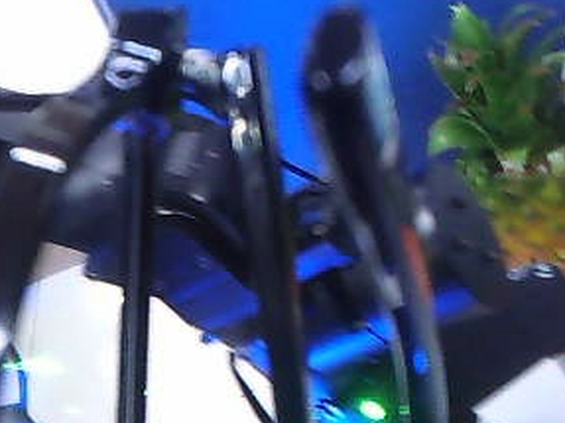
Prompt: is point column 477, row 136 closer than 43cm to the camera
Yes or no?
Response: No

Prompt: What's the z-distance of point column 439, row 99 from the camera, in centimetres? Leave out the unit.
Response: 61.2

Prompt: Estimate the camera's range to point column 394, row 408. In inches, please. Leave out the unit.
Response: 14.8

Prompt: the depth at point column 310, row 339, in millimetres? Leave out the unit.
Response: 276

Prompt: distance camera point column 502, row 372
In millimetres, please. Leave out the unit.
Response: 405

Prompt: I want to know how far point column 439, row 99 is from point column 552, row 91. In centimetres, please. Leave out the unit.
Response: 8.9

